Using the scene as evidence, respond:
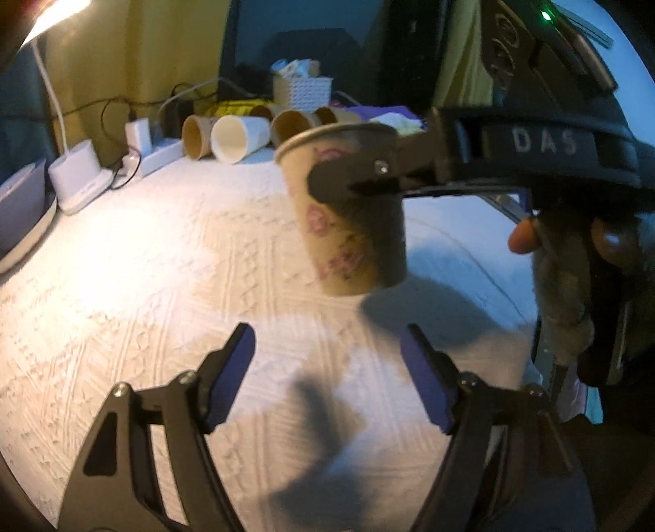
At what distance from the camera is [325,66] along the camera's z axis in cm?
73.2

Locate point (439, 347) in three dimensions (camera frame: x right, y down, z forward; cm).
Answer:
(8.1, 5.9, 15.8)

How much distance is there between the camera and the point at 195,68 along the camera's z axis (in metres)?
0.296

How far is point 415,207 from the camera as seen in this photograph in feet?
0.944

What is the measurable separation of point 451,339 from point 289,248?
0.150 metres

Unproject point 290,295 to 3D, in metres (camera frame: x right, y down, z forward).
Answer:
(-0.025, 0.022, 0.177)

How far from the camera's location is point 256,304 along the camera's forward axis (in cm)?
16.8

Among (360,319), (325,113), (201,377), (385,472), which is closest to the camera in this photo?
(201,377)

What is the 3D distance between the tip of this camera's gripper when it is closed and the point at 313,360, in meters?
0.028

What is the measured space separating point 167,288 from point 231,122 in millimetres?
249

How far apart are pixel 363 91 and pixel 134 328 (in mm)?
1213

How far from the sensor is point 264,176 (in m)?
0.304

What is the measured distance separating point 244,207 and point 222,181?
0.075 m

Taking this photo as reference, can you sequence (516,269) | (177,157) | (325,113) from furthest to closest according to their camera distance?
1. (325,113)
2. (177,157)
3. (516,269)

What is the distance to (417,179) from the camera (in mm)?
74

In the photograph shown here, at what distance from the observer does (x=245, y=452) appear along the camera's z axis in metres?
0.098

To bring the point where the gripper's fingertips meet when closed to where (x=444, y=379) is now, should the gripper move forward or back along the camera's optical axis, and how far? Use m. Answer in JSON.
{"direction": "back", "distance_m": 0.057}

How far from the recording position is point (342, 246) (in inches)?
4.61

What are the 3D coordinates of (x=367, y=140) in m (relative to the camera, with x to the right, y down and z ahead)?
(0.019, -0.057, 0.104)

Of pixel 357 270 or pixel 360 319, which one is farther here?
pixel 360 319

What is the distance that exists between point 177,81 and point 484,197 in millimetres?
557

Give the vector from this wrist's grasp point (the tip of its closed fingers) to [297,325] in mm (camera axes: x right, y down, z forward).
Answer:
(-18, 5, 30)

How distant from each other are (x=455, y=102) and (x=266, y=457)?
1206 millimetres

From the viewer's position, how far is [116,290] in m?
0.152

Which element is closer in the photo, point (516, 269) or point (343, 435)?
point (343, 435)

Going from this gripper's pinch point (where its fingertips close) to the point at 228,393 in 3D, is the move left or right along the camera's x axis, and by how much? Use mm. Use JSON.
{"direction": "left", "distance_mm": 35}

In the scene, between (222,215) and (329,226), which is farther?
(222,215)
